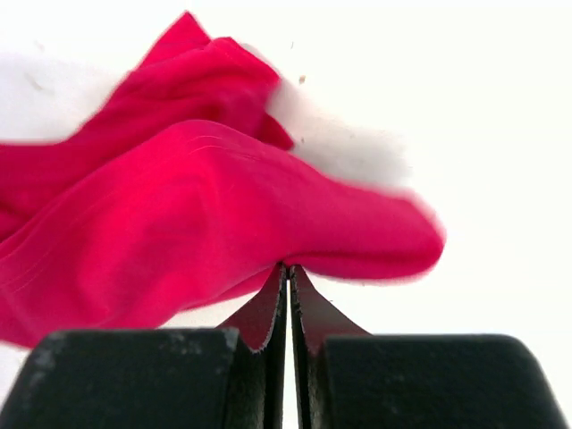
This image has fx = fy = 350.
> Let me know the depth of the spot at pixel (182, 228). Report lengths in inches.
7.5 inches.
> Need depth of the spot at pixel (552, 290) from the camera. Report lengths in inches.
10.0 inches.
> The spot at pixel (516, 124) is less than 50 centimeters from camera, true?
Yes.
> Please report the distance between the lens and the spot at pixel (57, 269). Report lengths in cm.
23.8 centimeters.
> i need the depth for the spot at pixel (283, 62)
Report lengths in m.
0.264 meters.
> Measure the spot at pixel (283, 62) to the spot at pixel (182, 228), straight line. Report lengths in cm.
15.3 centimeters.
